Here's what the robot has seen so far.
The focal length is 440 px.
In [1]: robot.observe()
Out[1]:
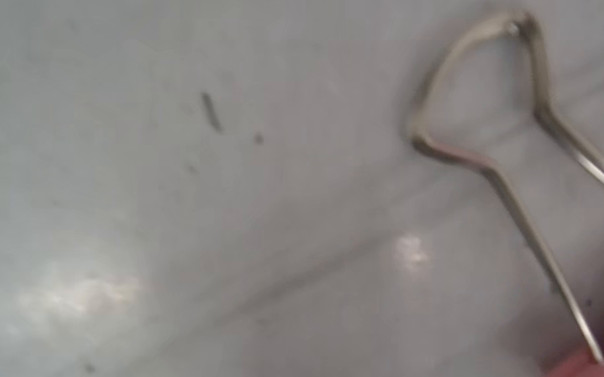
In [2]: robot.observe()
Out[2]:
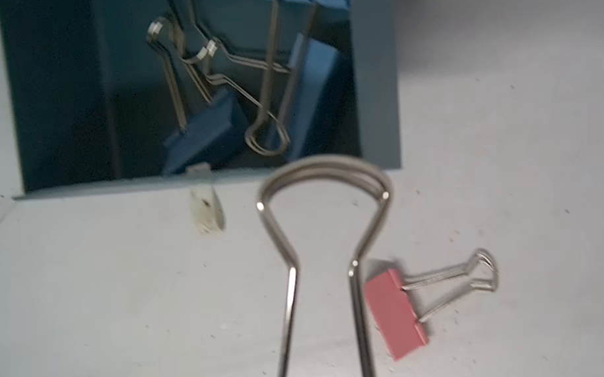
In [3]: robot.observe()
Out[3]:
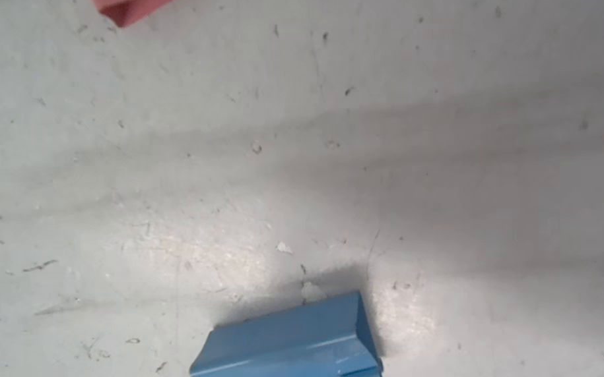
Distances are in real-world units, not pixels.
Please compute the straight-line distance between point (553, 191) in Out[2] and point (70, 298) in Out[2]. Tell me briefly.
Approximately 16.2 in.

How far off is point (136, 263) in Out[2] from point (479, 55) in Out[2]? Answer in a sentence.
I'd say 11.8 in.

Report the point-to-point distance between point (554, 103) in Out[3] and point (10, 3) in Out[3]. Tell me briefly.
Somewhere around 5.3 in.

